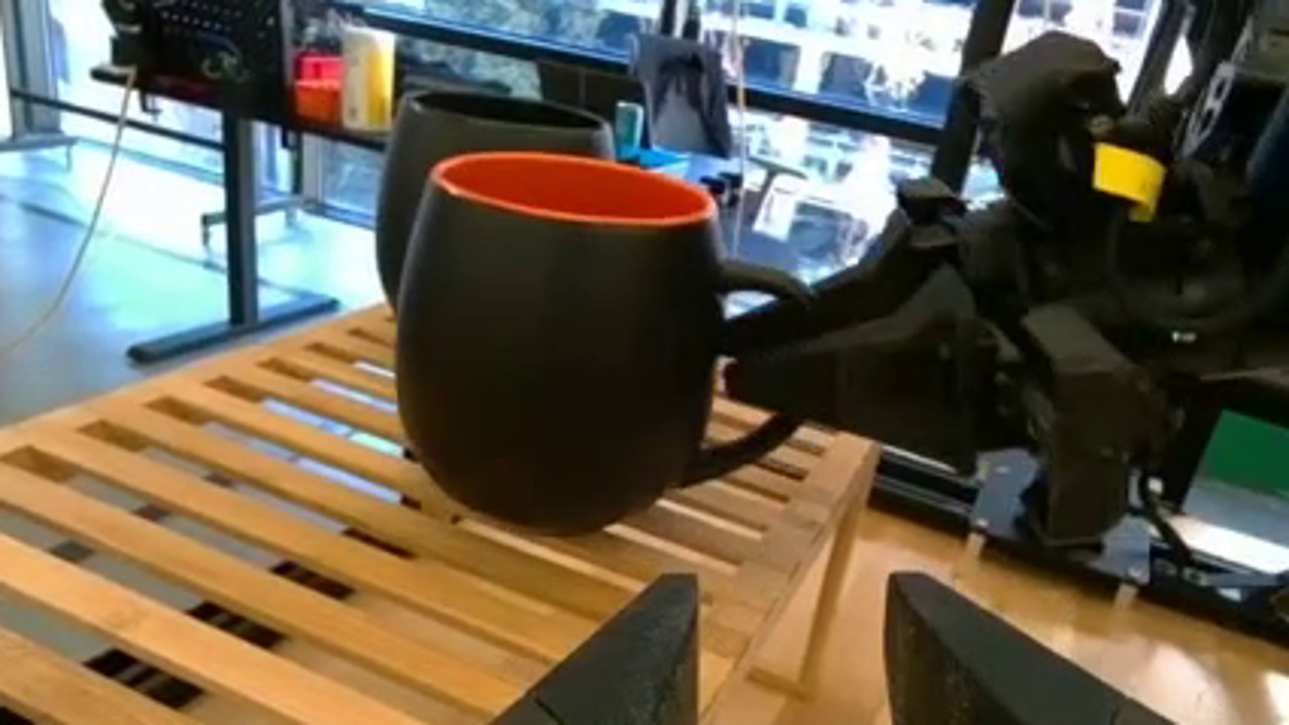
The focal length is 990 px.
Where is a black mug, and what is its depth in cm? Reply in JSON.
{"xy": [571, 277], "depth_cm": 26.5}
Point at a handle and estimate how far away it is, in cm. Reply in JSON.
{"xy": [711, 459], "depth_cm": 33.0}
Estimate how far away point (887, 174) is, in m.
3.368
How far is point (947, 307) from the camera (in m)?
0.286
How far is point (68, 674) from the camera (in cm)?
23.0
